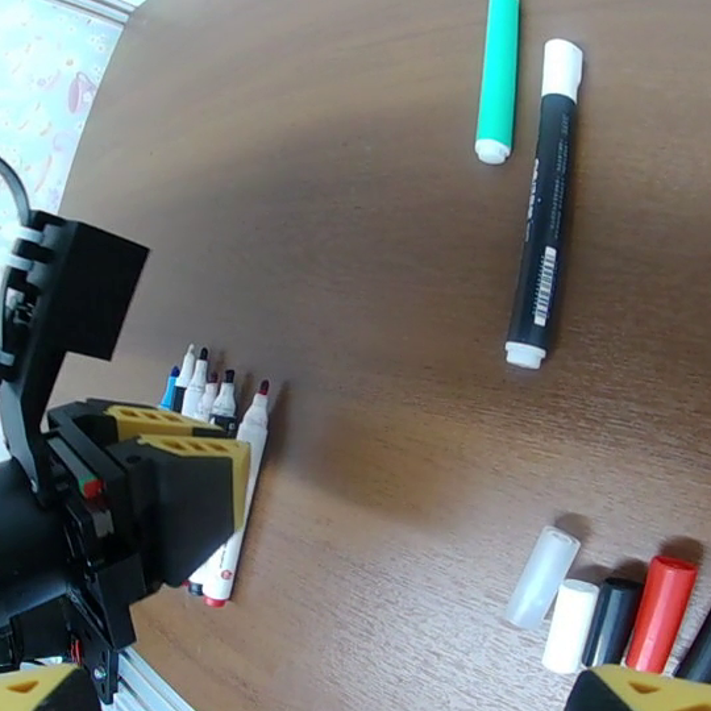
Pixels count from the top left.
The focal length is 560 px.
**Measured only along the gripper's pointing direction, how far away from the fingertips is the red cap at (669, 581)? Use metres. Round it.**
0.05 metres

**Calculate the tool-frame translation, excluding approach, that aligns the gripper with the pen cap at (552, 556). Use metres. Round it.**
right: 0.07 metres / down: 0.04 metres

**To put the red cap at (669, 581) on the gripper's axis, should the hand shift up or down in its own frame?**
down

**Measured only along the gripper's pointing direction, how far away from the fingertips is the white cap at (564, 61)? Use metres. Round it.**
0.17 metres

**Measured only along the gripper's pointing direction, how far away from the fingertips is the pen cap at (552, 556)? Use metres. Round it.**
0.08 metres

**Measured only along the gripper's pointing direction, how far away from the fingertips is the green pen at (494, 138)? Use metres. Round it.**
0.17 metres

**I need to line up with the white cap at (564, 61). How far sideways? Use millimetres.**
right: 88 millimetres

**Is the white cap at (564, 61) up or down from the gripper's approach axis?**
up

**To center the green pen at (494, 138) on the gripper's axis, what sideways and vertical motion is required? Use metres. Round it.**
right: 0.06 metres / up: 0.10 metres

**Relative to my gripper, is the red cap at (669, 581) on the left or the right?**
right

